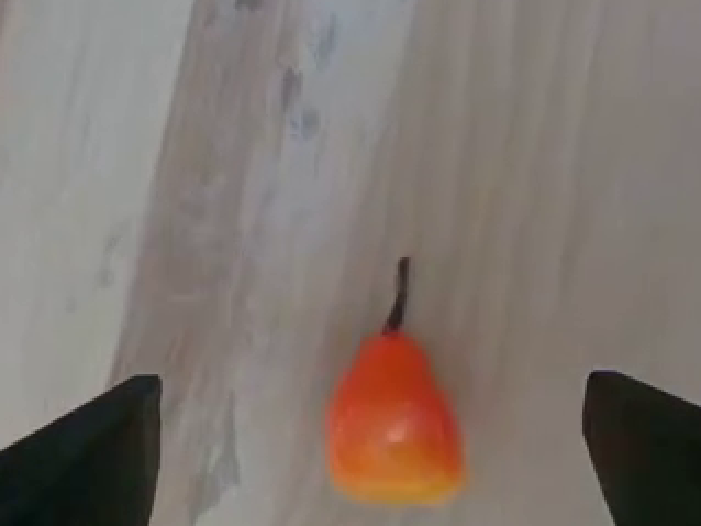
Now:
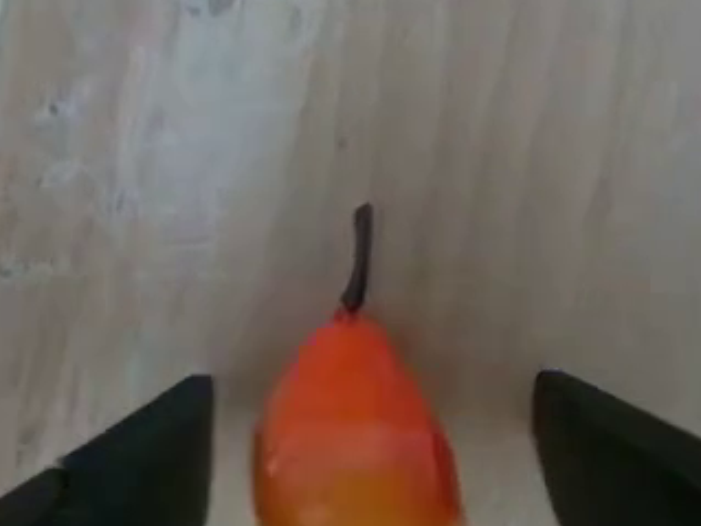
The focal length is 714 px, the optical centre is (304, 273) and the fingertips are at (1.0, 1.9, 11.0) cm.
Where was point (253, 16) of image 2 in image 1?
[333, 132]
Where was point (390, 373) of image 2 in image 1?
[418, 370]
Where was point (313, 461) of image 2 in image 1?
[364, 425]
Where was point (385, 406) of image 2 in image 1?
[413, 391]
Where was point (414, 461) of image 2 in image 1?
[430, 428]
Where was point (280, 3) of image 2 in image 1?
[350, 124]
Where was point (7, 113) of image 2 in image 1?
[167, 193]
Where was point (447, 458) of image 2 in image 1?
[453, 428]
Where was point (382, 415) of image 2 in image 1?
[411, 397]
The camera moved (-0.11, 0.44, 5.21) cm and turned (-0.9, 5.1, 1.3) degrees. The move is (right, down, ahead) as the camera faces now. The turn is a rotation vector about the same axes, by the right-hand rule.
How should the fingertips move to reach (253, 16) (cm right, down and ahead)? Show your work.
Same point in image 1: (333, 132)
Lens distortion: small
Corrected for the turn = (333, 132) rotated by (0.9, -5.1, -1.3) degrees = (266, 120)
Shift in y = 120 - 16 = 104 px
Pixels from centre = 120 - 273 = -153 px
Depth = (focal length * move down - pixels from centre * move ahead) / shift = (714 * 0.44 - (-153) * 5.21) / 104 = (314.16 - (-797.13)) / 104 = 1111.29 / 104 = 10.7 cm
Right of the camera = (x - centre x) * depth / focal length = (253 - 304) * 10.7 / 714 = -0.8 cm
Down from the camera = (y - centre y) * depth / focal length = (16 - 273) * 10.7 / 714 = -3.9 cm
From the fingertips = (right, down, depth) - fingertips = (-0.8, -3.9, 10.7) - (1.0, 1.9, 11.0) = (-1.8, -5.8, -0.3) cm
Would closing now pinch that exact spot? no
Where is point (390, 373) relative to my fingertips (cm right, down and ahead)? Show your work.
Same point in image 1: (418, 370)
Lens distortion: small
Corrected for the turn = (418, 370) rotated by (0.9, -5.1, -1.3) degrees = (355, 356)
Shift in x = 355 - 390 = -35 px
Pixels from centre = 355 - 304 = 51 px
Depth = (focal length * move right - pixels from centre * move ahead) / shift = (714 * (-0.11) - 51 * 5.21) / (-35) = (-78.54 - 265.71) / (-35) = -344.25 / (-35) = 9.8 cm
Right of the camera = (x - centre x) * depth / focal length = (390 - 304) * 9.8 / 714 = 1.2 cm
Down from the camera = (y - centre y) * depth / focal length = (373 - 273) * 9.8 / 714 = 1.4 cm
From the fingertips = (right, down, depth) - fingertips = (1.2, 1.4, 9.8) - (1.0, 1.9, 11.0) = (0.2, -0.5, -1.2) cm
Would closing now pinch that exact spot? yes
